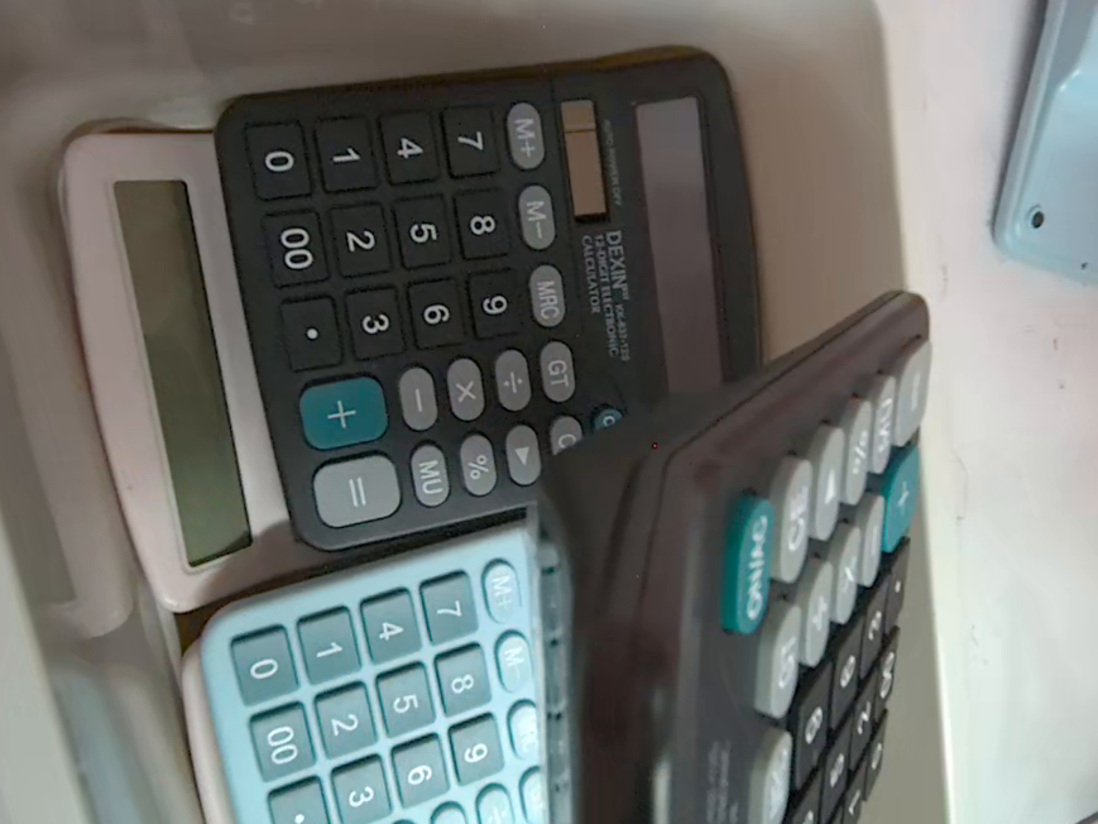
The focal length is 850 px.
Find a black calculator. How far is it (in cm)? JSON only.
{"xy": [494, 238], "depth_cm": 24.3}
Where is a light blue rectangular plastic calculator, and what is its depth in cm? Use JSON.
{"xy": [368, 674], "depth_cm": 24.3}
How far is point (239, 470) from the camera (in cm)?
24.0
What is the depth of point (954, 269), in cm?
40.9
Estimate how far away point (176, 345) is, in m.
0.225
